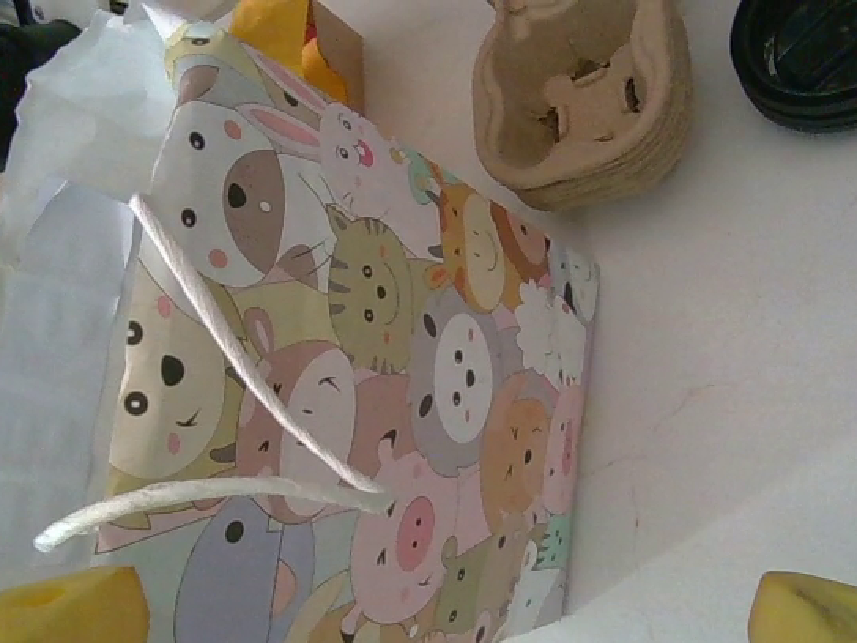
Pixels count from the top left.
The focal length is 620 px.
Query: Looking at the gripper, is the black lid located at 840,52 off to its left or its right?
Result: My answer: right.
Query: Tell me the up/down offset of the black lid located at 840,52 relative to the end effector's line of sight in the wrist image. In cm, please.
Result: Nudge it 7.9 centimeters up.
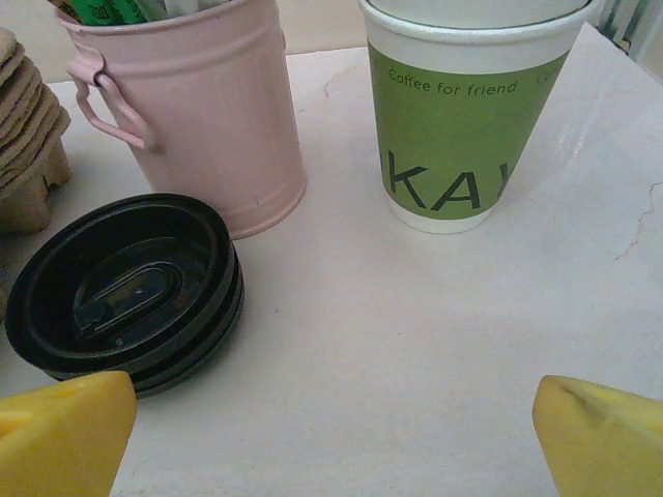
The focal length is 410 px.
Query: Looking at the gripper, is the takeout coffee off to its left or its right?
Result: My answer: right.
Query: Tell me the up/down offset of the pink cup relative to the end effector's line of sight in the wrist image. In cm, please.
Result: Nudge it 4.6 centimeters up.
